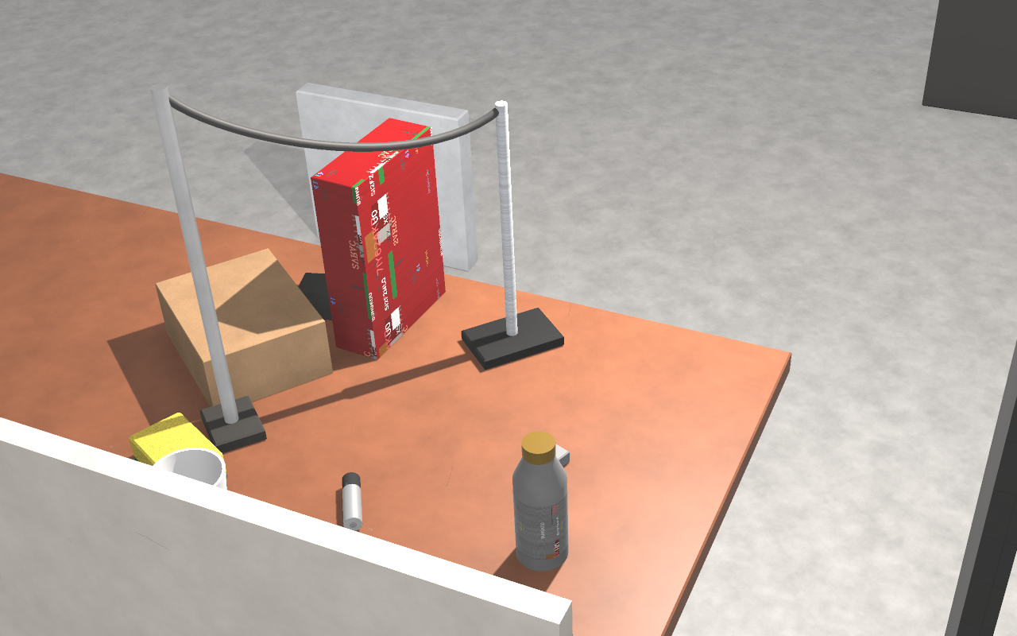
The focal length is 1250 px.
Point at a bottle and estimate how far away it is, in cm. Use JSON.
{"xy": [540, 504], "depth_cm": 110.5}
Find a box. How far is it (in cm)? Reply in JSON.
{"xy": [380, 238], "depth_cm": 136.5}
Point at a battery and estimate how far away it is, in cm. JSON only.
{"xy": [352, 502], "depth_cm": 121.3}
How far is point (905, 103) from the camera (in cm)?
373.2
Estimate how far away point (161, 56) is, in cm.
424.6
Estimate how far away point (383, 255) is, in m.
1.380
